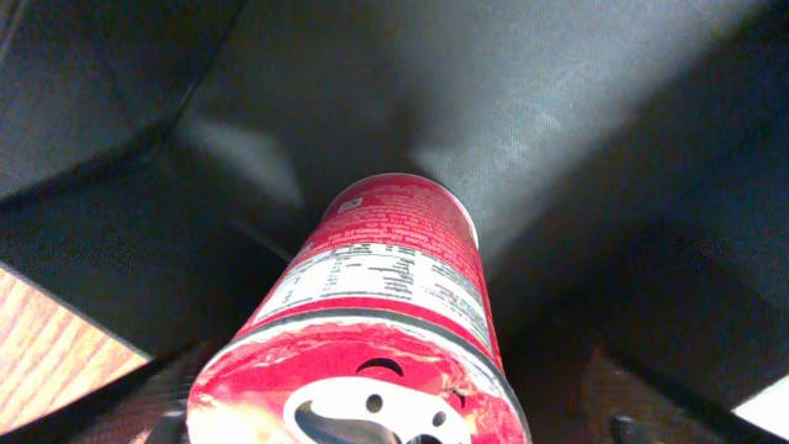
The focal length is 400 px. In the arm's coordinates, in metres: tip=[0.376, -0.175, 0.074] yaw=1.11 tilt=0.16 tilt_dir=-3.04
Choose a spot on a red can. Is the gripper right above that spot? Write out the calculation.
Red can: at (360, 361)
Spot straight below the gripper: (412, 240)
Gap right in the image ~ -0.004 m
Gap up in the image ~ 0.018 m (as if seen from straight overhead; perspective puts the point's pixel below the landing spot)
Image right, in the arm's axes = (cos(yaw), sin(yaw)) = (cos(1.11), sin(1.11)) = (0.445, 0.896)
Image up, in the arm's axes = (-sin(yaw), cos(yaw)) = (-0.896, 0.445)
Move = gap right * image right + gap up * image up = -0.004 * (0.445, 0.896) + 0.018 * (-0.896, 0.445) = (-0.018, 0.004) m
Goal = tip + move = (0.376, -0.175) + (-0.018, 0.004) = (0.358, -0.171) m
Distance to move = sqrt((-0.018)**2 + 0.004**2) = 0.018 m
Lined up (within 0.02 m)? 0.018 < 0.02, so yes
